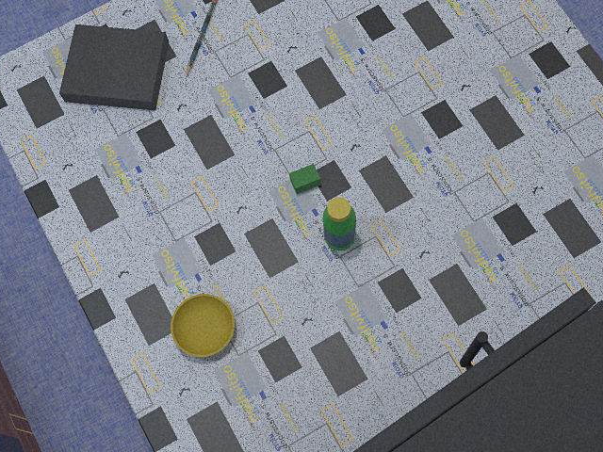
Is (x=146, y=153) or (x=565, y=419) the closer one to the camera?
(x=565, y=419)

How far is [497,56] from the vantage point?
4.405ft

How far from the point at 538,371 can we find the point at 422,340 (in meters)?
0.602

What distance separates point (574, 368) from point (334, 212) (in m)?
0.571

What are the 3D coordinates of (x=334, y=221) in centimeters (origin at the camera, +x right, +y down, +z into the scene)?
(4.4, -0.6, 116.5)

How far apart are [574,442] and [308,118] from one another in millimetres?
811

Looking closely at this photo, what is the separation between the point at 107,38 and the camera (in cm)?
135.4

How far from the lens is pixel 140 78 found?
1.329 metres

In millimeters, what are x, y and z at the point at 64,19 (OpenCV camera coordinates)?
(-564, -493, 2126)

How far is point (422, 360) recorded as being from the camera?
1.203 meters

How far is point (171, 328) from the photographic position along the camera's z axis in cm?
121.2

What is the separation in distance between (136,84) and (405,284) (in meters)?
0.497

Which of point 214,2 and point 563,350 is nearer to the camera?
point 563,350

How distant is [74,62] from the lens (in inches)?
52.88

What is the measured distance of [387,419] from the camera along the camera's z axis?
3.875 feet

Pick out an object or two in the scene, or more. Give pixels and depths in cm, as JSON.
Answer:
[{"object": "block", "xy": [304, 179], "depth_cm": 127.0}, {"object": "box", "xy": [114, 67], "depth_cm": 133.7}, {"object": "bottle", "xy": [339, 224], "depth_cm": 116.8}, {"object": "bowl", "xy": [203, 325], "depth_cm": 123.1}]

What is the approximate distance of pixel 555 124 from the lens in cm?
130.2
